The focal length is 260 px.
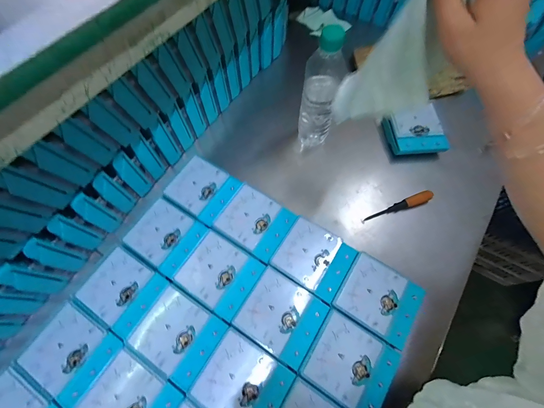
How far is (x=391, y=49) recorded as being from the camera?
0.275 meters

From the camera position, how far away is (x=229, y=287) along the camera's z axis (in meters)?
0.399

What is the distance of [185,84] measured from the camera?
1.476ft

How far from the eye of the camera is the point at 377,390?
35.2cm

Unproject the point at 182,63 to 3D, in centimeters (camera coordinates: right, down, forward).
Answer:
(-14.5, -22.7, 41.9)

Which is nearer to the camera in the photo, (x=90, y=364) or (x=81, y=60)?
(x=81, y=60)

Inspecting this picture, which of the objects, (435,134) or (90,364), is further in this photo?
(435,134)

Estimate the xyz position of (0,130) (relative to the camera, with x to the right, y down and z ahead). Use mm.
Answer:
(-223, -61, 213)

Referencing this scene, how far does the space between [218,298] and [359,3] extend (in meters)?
0.808

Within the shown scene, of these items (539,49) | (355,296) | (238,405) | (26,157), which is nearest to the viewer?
(26,157)

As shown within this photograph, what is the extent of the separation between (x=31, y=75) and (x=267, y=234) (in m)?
0.331

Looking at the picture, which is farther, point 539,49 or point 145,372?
point 539,49

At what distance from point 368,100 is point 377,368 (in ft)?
1.182

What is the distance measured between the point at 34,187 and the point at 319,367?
1.438 feet

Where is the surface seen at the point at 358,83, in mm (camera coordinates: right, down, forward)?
(110, -152, 329)

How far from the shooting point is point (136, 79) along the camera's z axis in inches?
14.50

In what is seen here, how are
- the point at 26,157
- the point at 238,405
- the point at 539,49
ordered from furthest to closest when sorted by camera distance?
the point at 539,49 → the point at 238,405 → the point at 26,157

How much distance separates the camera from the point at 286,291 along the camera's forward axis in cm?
39.7

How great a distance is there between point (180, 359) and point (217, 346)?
0.052 m

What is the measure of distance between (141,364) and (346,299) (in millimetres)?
306

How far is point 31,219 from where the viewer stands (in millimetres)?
342

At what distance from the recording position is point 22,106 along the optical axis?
0.710ft

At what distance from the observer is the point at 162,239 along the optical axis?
432 millimetres
